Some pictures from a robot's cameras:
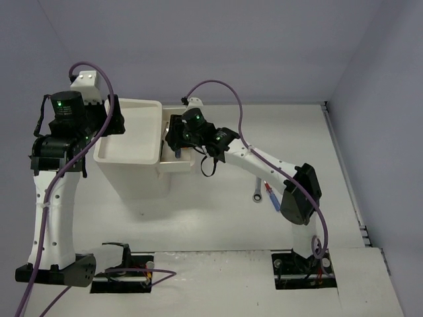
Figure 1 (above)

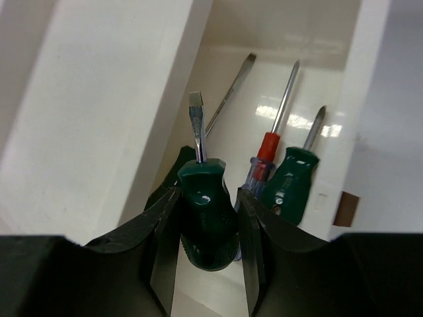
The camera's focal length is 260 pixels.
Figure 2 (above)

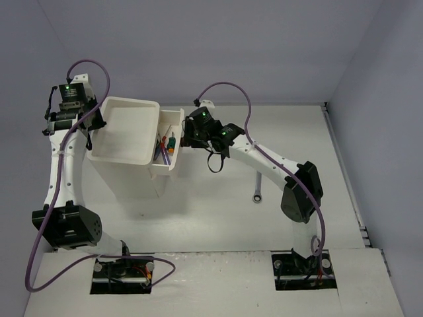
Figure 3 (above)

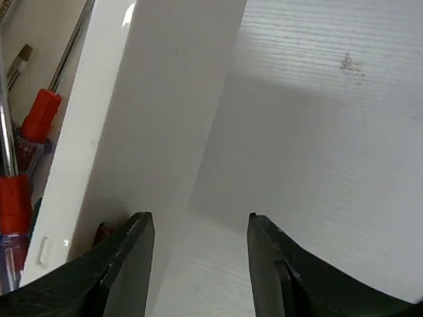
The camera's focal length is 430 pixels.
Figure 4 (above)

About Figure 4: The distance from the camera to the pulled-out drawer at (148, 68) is 13.9 cm.
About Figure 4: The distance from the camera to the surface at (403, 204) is 29.1 cm.
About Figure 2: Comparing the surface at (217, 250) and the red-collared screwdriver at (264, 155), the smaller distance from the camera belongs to the surface at (217, 250).
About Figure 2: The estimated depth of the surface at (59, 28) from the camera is 22.9 cm.
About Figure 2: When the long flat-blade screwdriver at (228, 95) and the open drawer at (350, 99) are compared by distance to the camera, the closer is the open drawer.
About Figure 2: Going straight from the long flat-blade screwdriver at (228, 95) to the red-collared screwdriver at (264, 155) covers 7.0 cm.
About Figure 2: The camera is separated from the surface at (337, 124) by 12.7 cm.
